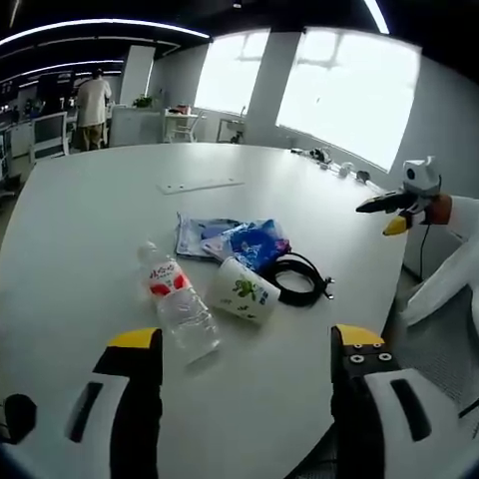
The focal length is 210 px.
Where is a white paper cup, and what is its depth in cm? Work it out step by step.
Location: (239, 291)
Opposite edges: (215, 278), (274, 308)
Size in pixels = sqrt((274 - 215)^2 + (308 - 278)^2) = 66 px
Real size ≈ 8.1 cm
Depth = focal length * real size / size in pixels = 210 * 8.1 / 66 = 25.8 cm
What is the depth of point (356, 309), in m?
0.329
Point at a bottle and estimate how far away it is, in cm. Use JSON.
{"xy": [184, 313], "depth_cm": 21.2}
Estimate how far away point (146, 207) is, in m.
0.442
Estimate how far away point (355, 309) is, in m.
0.328
